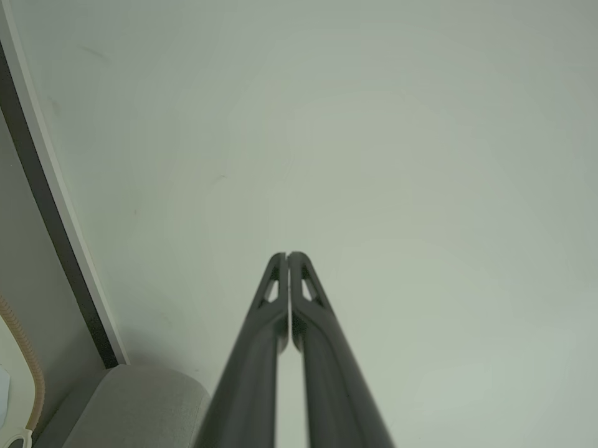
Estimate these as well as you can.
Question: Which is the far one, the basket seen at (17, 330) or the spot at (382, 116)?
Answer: The spot at (382, 116).

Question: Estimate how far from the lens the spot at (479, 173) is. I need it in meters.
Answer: ~0.580 m.

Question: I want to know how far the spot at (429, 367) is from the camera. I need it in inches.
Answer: ~32.2 in.

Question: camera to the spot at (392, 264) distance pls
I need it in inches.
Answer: ~26.3 in.

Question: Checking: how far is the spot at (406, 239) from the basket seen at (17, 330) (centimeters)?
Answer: ~67.1 cm.

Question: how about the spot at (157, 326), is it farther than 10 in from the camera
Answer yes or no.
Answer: Yes.

